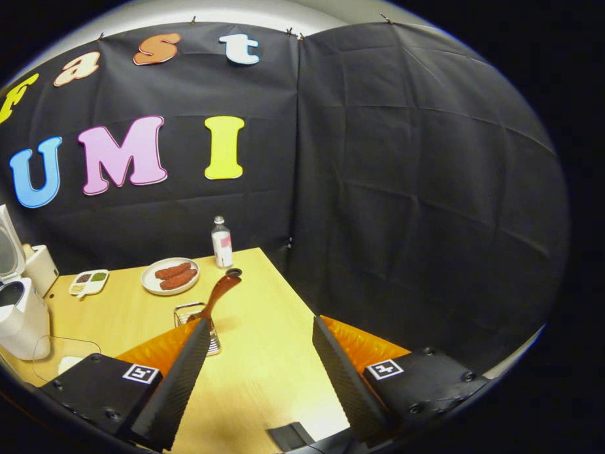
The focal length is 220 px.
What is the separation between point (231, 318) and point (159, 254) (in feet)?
1.813

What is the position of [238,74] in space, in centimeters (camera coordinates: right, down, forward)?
(-25.3, -84.7, 72.7)

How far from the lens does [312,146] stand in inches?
38.75

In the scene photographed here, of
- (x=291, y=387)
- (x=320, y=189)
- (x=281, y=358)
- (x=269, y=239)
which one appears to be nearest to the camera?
(x=291, y=387)

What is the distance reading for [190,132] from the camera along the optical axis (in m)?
0.697

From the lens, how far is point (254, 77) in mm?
781

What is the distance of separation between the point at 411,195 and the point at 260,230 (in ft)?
2.437

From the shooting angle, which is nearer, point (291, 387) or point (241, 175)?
point (291, 387)

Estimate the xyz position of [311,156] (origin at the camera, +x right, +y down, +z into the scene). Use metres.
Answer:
(0.055, -0.396, 0.999)

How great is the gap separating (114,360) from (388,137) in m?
0.885

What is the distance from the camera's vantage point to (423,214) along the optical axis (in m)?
0.645

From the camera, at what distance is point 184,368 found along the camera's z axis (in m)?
0.067

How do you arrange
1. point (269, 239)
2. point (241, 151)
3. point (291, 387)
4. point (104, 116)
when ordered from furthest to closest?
point (269, 239)
point (241, 151)
point (104, 116)
point (291, 387)

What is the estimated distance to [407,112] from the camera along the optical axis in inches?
23.02

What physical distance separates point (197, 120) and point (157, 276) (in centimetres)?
73.1

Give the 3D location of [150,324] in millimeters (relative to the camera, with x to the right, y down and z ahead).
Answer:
(-367, 284, 368)

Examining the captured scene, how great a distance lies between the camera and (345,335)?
11.1 cm

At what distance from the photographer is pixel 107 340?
25.8cm

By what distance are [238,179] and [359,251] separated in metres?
0.649

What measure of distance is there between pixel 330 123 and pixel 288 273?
0.998 meters

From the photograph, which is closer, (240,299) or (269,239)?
(240,299)

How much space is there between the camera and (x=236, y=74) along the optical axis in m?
0.722
